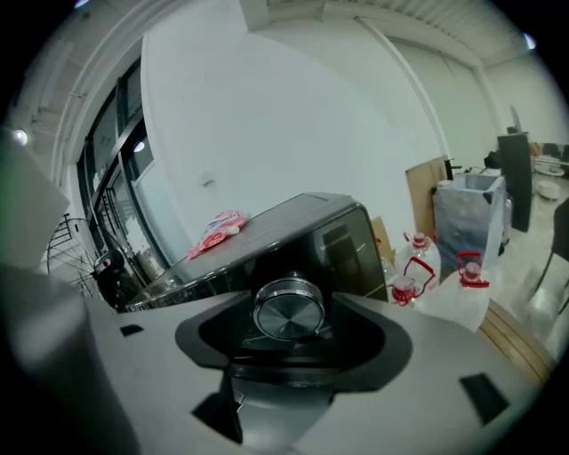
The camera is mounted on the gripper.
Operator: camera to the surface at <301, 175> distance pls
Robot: I'd estimate 799 mm.
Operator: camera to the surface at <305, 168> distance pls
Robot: I'd estimate 787 mm.
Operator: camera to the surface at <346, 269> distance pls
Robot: I'd estimate 118 mm.
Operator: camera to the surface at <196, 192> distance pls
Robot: I'd estimate 834 mm.
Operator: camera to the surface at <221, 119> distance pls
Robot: I'd estimate 698 mm.
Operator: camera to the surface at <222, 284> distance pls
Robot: I'd estimate 118 mm.
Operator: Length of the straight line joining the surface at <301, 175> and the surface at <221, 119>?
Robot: About 665 mm apart.
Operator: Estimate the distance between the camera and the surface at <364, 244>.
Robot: Its depth is about 115 mm.
